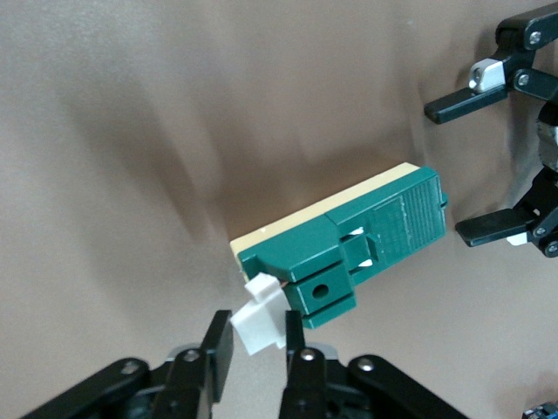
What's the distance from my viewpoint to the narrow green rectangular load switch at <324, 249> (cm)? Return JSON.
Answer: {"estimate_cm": 16.0}
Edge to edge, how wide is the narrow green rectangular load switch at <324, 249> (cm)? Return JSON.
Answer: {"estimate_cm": 5.0}
